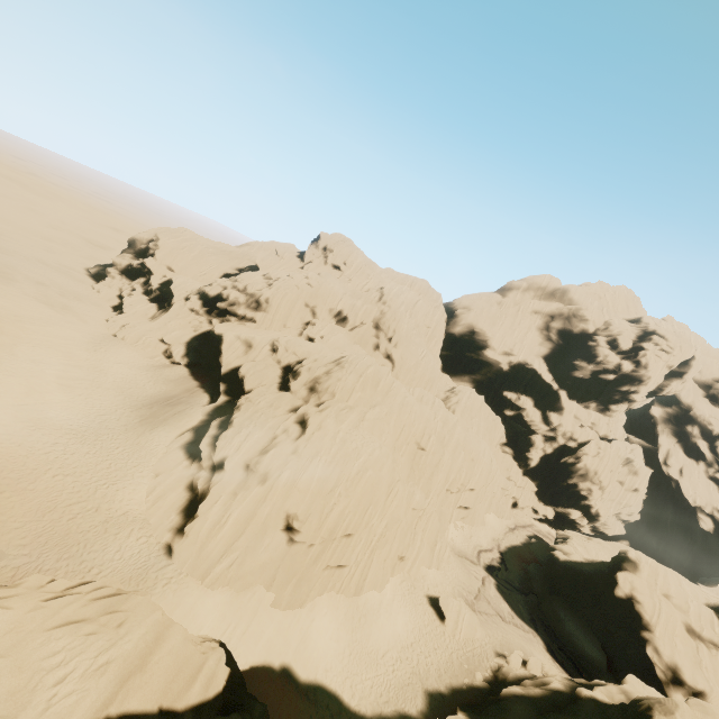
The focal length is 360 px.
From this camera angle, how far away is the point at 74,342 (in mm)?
39594

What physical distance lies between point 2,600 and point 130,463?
2080 centimetres

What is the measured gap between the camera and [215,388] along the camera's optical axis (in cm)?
4144

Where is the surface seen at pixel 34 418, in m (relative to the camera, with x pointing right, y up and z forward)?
(-24.67, -4.47, 27.27)

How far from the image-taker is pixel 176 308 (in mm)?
52812

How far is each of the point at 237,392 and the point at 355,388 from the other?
12922 millimetres

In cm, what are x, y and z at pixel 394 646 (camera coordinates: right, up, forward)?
(271, -2196, 2750)

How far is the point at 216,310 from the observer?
172 ft

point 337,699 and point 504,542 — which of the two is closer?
point 337,699

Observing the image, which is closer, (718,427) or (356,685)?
(356,685)

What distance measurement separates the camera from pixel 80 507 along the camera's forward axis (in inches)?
907

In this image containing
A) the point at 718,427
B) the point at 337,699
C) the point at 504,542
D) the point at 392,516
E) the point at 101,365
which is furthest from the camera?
the point at 718,427

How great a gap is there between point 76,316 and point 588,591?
6881cm

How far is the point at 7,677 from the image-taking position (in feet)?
23.9

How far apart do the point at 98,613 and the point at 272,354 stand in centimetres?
3363

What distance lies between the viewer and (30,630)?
843 centimetres

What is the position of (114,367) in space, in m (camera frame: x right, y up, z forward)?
(-26.72, -0.92, 39.12)

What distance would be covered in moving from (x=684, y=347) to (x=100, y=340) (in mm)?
85533

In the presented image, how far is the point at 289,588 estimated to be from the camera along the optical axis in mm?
24328

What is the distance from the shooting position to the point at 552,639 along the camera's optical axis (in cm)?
3566

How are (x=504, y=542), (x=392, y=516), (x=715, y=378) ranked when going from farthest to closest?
(x=715, y=378)
(x=504, y=542)
(x=392, y=516)

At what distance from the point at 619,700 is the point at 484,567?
18684 millimetres
